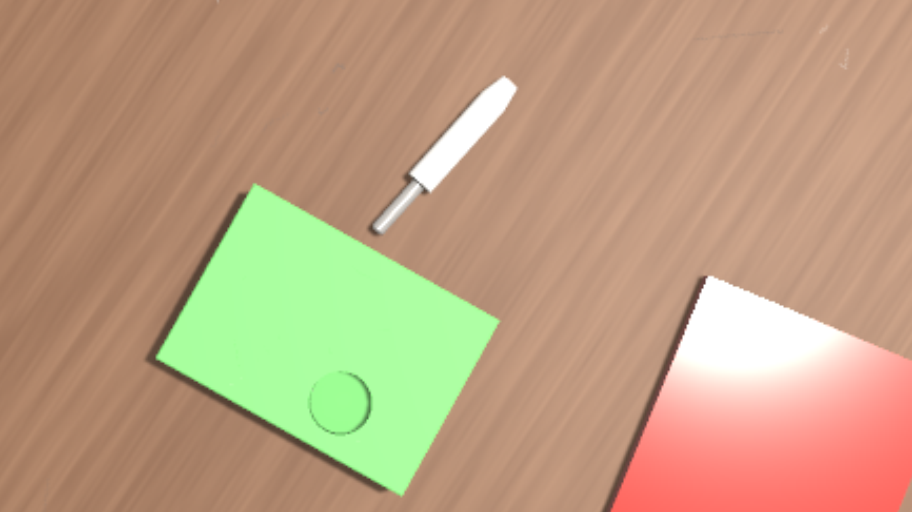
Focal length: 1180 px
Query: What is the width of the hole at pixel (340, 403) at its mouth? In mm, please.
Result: 17
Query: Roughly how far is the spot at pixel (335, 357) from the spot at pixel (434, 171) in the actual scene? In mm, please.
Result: 58
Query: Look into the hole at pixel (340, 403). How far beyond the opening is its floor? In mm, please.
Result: 4
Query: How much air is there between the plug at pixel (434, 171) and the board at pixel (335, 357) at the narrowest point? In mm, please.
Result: 5
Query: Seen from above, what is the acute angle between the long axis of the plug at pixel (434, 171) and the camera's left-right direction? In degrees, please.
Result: 48
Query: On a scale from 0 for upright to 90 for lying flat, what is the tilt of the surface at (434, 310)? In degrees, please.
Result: 90
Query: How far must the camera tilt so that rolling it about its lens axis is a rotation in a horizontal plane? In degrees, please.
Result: 3
